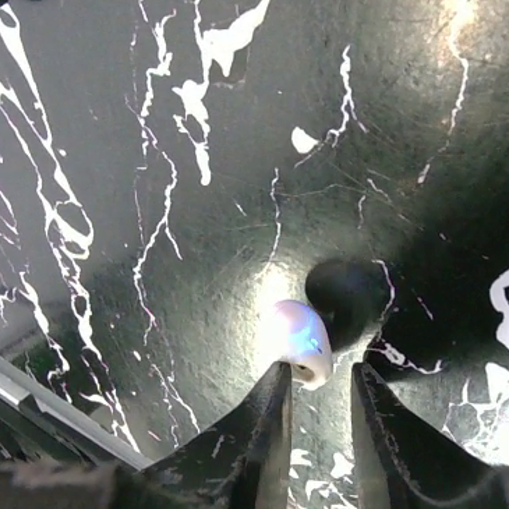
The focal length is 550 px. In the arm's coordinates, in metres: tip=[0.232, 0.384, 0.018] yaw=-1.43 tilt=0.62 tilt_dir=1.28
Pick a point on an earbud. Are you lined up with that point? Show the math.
Earbud: pixel (294, 339)
Spot straight below the gripper: (319, 371)
Error right in the picture ≈ -0.004 m
Error up in the picture ≈ 0.012 m
Picture right, in the arm's axes = (cos(yaw), sin(yaw)) = (cos(-1.43), sin(-1.43)) = (0.140, -0.990)
Picture up, in the arm's axes = (-sin(yaw), cos(yaw)) = (0.990, 0.140)
Move = error right × picture right + error up × picture up = -0.004 × (0.140, -0.990) + 0.012 × (0.990, 0.140) = (0.011, 0.006) m
New position = tip + move = (0.232, 0.384) + (0.011, 0.006) = (0.243, 0.390) m
Length of the move = √(0.011² + 0.006²) = 0.013 m
Lined up (within 0.02 m)? 0.013 < 0.02, so yes
